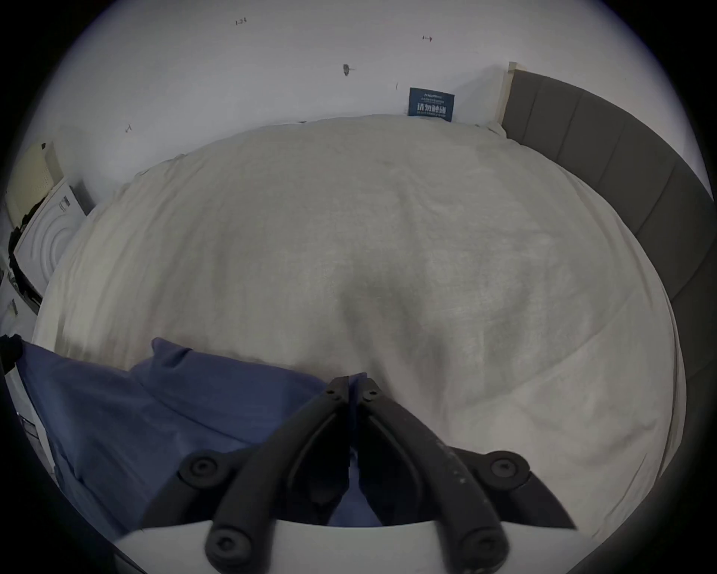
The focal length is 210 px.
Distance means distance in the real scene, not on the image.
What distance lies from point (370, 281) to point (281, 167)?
0.250 metres

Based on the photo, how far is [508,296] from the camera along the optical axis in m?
0.141

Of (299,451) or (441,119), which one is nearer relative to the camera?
(299,451)

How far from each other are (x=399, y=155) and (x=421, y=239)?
199mm

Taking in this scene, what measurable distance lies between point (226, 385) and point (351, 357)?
0.083m

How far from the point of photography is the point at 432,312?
0.451 feet

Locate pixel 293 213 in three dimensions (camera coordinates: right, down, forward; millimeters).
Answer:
(-67, -76, 203)

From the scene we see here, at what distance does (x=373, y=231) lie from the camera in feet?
0.598

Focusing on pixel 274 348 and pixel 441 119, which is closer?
pixel 274 348

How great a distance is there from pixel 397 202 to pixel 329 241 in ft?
0.287

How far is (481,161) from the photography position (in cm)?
29.3

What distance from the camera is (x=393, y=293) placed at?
0.147 meters

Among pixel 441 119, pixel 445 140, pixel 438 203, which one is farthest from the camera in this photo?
pixel 441 119

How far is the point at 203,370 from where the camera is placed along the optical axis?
0.111 meters

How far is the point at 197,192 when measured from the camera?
0.261 meters

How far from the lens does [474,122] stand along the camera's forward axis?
1.933 ft

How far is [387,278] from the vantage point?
0.154 metres

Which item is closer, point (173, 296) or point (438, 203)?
point (173, 296)

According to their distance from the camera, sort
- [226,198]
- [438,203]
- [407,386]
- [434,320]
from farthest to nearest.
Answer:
[226,198], [438,203], [434,320], [407,386]

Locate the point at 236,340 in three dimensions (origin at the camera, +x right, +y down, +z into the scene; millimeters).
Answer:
(-85, 37, 129)

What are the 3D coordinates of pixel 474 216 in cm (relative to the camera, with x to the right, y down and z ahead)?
(12.3, -7.5, 19.6)

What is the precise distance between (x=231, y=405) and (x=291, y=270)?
0.352 feet

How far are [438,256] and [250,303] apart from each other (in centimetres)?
15.2
